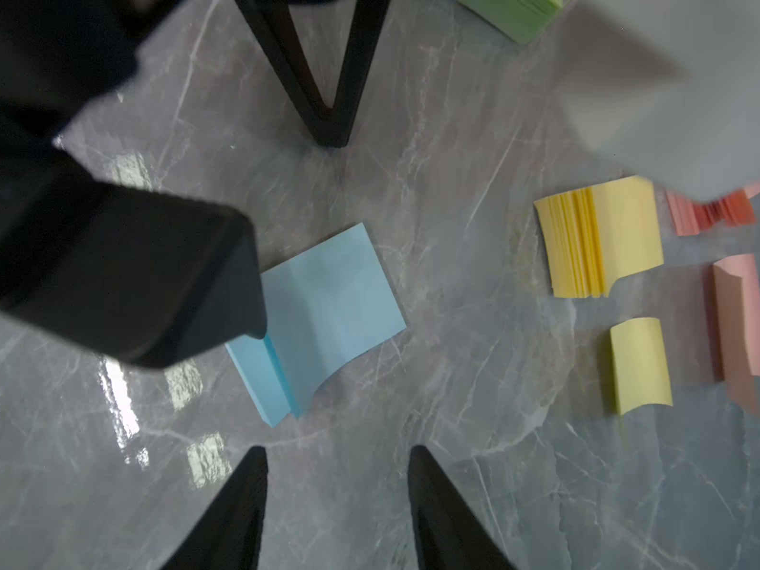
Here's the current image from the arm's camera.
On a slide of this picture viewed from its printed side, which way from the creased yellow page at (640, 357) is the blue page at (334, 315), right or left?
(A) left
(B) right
(A) left
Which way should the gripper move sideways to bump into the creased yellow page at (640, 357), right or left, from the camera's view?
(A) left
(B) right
(B) right
